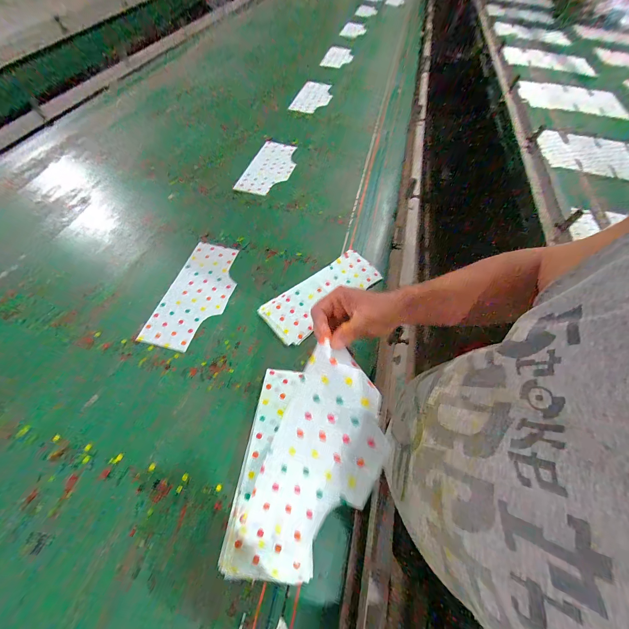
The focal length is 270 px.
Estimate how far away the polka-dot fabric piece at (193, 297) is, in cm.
61.5
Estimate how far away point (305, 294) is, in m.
0.62
